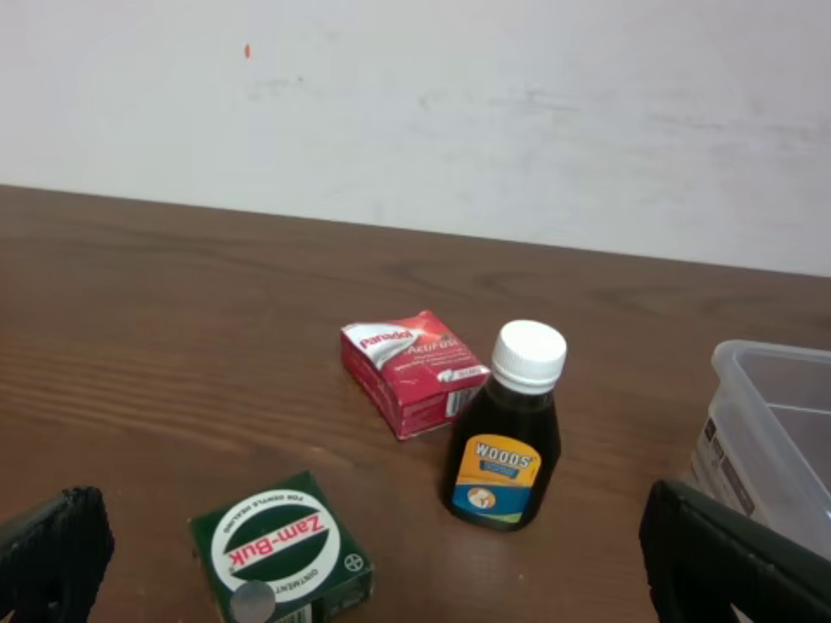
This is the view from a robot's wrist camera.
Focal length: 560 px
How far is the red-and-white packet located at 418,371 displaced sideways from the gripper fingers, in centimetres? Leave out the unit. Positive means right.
3.4
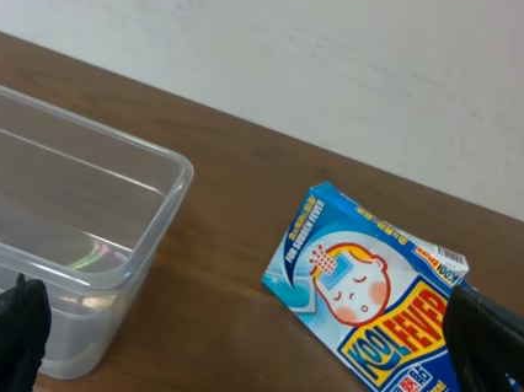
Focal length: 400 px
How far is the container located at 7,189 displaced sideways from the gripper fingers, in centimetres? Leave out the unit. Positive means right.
-19.5
